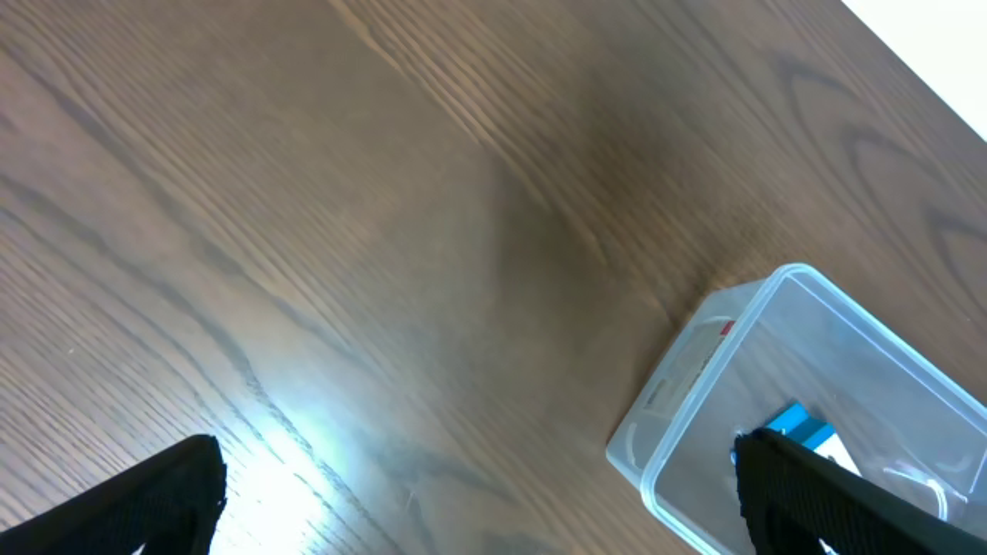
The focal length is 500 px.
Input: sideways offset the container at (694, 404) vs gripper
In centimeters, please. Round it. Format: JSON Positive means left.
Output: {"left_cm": -12}
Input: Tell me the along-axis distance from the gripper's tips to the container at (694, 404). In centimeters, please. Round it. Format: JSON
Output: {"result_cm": 16}
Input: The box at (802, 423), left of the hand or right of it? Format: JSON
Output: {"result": "right"}
